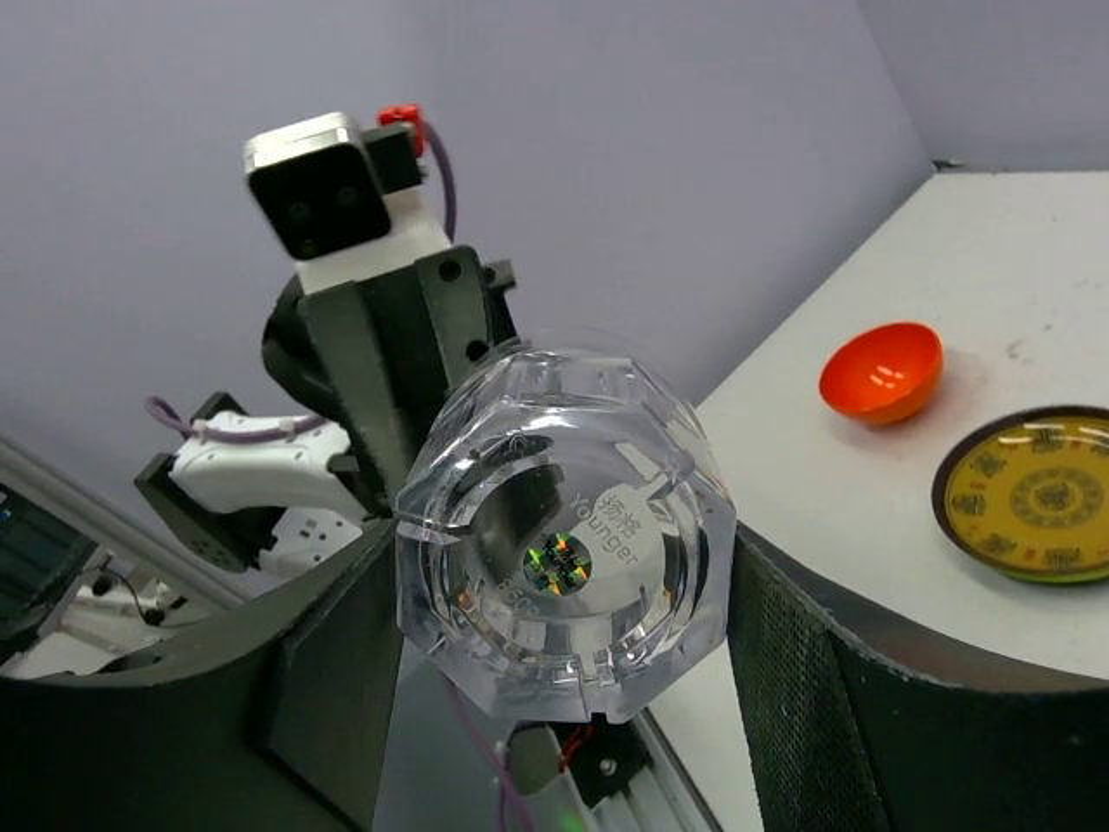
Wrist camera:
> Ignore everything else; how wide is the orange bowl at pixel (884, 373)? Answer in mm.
Approx. 108 millimeters.
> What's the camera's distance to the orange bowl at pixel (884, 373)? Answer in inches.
Approx. 25.7 inches.
